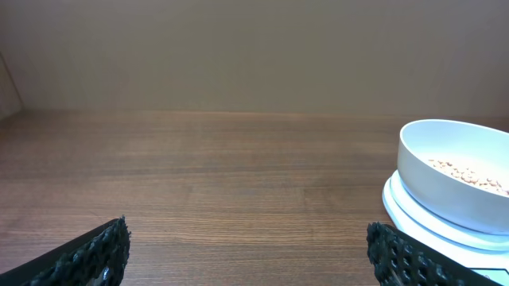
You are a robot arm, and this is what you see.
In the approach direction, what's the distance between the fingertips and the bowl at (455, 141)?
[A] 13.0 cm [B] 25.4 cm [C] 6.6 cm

[B] 25.4 cm

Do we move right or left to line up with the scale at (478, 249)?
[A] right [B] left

[A] right

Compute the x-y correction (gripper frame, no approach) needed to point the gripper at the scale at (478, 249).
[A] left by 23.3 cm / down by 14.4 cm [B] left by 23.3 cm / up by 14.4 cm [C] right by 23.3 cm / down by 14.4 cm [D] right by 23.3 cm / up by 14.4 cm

[C] right by 23.3 cm / down by 14.4 cm

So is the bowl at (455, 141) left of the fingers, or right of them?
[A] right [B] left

[A] right

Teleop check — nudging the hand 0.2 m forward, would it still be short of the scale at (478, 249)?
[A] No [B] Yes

[A] No

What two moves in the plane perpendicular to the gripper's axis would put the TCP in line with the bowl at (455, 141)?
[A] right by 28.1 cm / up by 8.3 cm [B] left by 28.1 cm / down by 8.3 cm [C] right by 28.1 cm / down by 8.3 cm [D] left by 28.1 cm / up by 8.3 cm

[C] right by 28.1 cm / down by 8.3 cm

